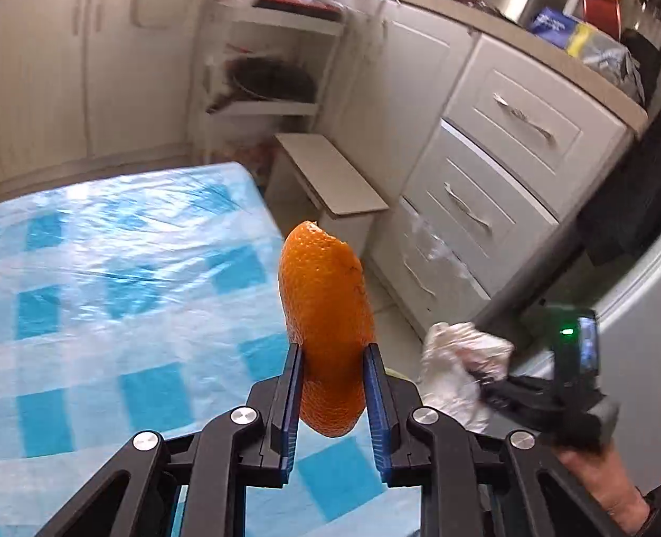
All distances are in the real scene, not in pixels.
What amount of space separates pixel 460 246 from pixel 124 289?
24.24 inches

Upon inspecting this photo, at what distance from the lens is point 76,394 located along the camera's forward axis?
18.7 cm

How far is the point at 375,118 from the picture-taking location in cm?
78.0

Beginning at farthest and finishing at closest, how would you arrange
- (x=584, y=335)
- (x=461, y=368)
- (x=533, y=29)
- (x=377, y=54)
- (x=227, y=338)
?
(x=377, y=54) → (x=533, y=29) → (x=461, y=368) → (x=227, y=338) → (x=584, y=335)

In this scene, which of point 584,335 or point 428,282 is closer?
point 584,335

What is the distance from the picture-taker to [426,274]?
74.7 centimetres

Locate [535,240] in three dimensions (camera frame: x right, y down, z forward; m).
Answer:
(0.371, -0.051, 0.504)

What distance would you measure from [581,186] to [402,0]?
1.969 ft

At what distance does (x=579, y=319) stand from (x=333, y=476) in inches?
8.63

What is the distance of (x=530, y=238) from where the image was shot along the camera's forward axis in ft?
1.68

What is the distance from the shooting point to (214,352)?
0.843 ft

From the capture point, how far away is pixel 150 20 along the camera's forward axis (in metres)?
0.57

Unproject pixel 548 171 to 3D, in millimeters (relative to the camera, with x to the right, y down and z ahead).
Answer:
(376, -167, 450)

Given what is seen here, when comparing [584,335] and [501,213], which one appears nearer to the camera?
[584,335]

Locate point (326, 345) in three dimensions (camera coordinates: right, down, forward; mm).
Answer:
(-1, 25, 103)

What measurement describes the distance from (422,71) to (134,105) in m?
0.86

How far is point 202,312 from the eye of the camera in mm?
279

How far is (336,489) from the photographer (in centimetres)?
20.5

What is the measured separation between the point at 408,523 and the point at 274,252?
29.6 centimetres

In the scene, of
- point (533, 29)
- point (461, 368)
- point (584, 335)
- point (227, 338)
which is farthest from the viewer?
point (533, 29)

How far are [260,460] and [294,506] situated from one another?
0.18 meters

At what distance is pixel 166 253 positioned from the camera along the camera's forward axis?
0.31 m

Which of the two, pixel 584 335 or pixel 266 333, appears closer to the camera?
pixel 584 335
